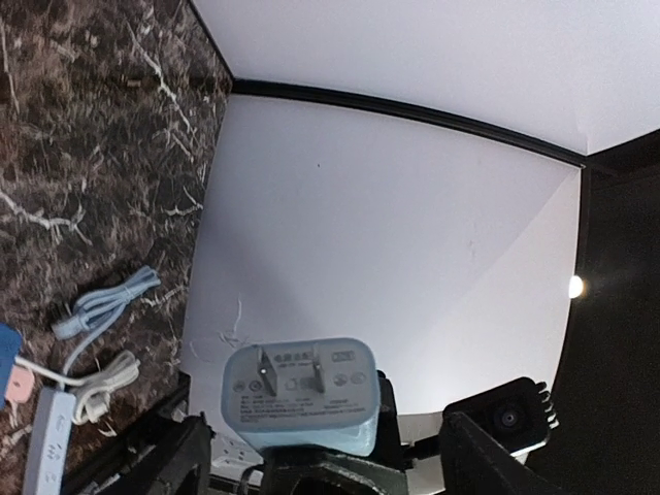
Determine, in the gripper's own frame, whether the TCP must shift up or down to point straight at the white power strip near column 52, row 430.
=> down
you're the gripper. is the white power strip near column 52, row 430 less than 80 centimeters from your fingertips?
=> yes
